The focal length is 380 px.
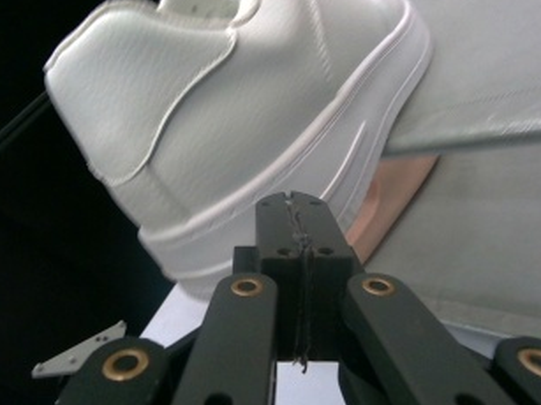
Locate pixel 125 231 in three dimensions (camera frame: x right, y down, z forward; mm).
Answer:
(-500, 100, 1301)

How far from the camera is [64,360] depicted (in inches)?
13.59

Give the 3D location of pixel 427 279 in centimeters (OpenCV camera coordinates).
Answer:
(13.7, 6.7, 34.1)

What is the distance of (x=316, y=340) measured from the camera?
0.274 feet

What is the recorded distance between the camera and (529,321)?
0.269 metres

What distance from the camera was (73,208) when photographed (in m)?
1.187

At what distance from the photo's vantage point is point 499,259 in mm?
311

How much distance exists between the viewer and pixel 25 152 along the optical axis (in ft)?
3.563

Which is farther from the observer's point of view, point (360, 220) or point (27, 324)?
point (27, 324)

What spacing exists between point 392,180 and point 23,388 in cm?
121.1

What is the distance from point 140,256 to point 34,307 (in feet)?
1.172

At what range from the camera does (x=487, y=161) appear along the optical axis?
38.7 centimetres

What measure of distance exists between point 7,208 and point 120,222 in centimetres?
33.6

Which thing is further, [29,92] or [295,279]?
[29,92]

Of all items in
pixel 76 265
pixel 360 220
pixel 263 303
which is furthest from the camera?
pixel 76 265

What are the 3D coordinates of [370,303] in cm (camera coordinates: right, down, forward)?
(1.7, 1.8, 6.7)

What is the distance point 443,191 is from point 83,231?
3.715 ft

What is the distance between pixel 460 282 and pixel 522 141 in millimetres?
209

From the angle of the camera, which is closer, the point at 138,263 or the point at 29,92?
the point at 29,92

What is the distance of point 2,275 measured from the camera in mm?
1050

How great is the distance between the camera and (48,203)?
3.728 ft

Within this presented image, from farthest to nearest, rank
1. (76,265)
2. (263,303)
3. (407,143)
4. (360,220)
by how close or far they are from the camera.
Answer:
(76,265)
(360,220)
(407,143)
(263,303)

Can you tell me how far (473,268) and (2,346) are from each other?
122.1 centimetres
